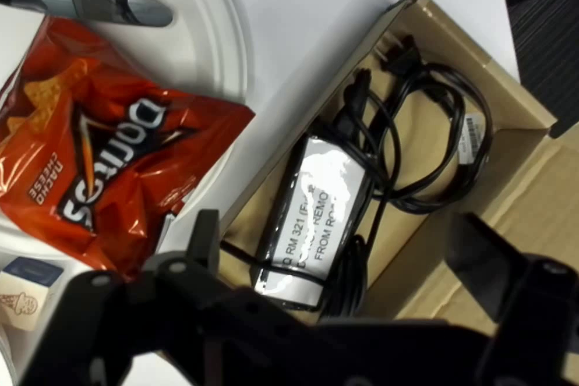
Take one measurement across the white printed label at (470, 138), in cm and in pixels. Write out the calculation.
True size ≈ 3.6 cm
Endpoints: (465, 164), (476, 113)
Size in the image = √((476 - 465)² + (164 - 113)²) = 52 px
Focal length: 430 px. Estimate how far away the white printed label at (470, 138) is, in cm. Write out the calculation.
Distance = focal length · true size / size in the image = 430 · 3.6 / 52 = 29.8 cm
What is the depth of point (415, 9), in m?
0.252
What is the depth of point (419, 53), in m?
0.278
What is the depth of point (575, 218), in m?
0.279
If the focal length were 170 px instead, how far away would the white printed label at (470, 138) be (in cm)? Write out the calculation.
Distance = focal length · true size / size in the image = 170 · 3.6 / 52 = 11.8 cm
